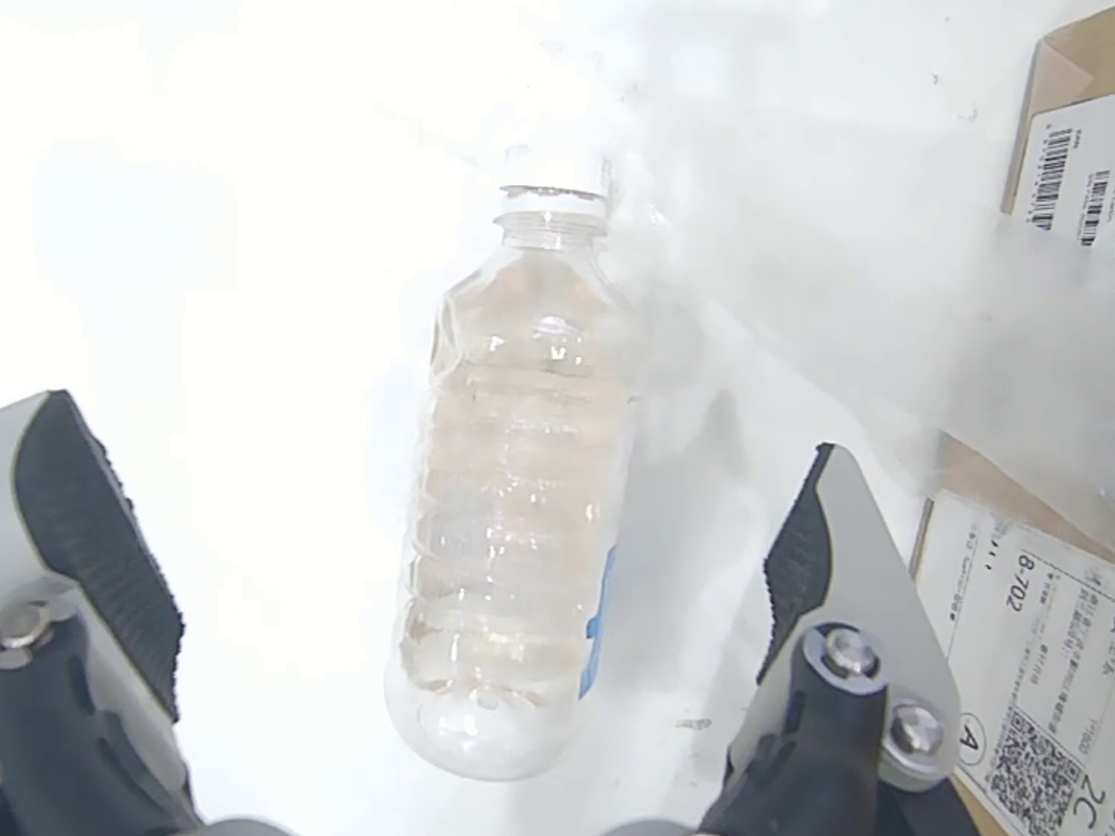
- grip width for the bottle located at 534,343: 6cm.
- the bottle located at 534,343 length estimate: 18cm.
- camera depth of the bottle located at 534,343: 18cm.
